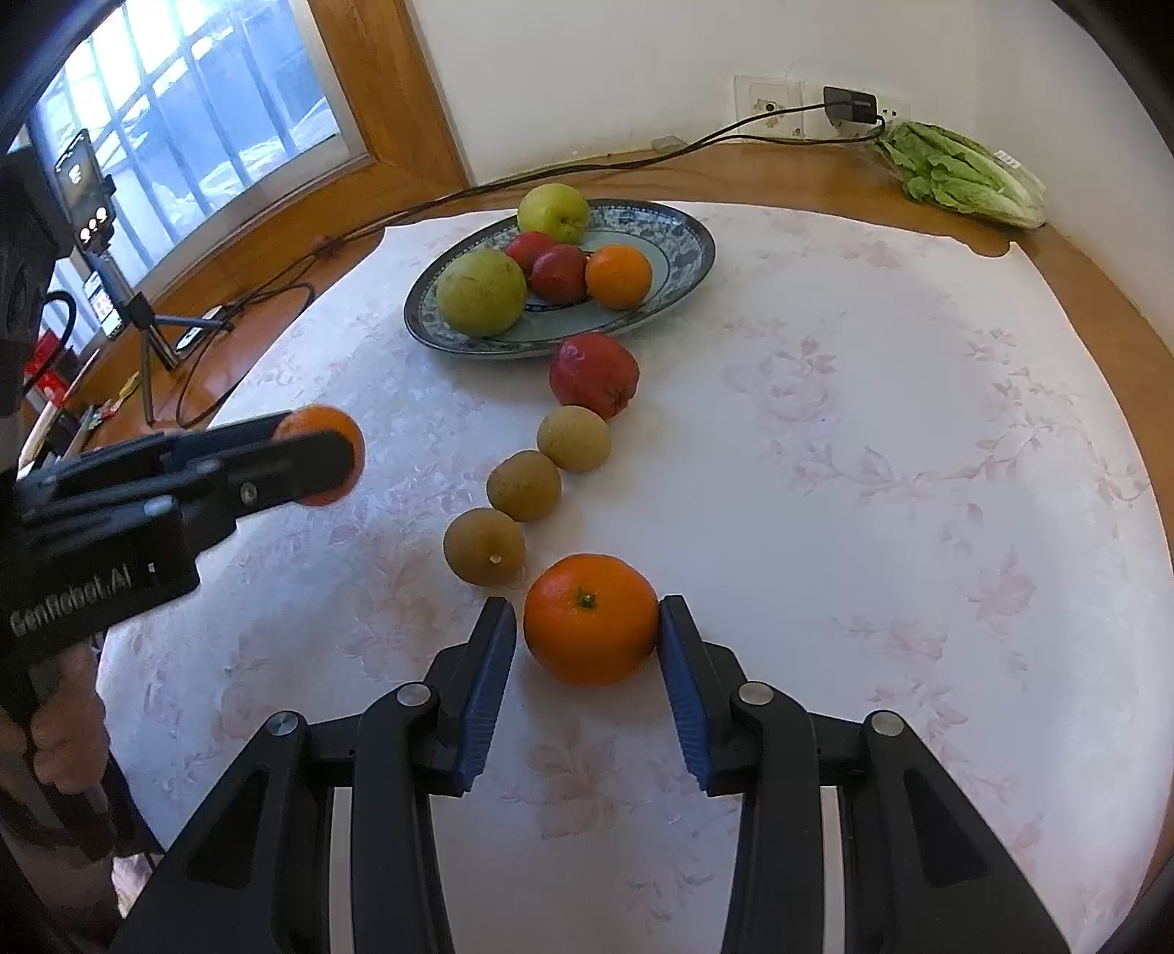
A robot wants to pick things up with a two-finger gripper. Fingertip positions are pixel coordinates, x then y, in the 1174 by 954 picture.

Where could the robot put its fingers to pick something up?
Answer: [[459, 481], [618, 515]]

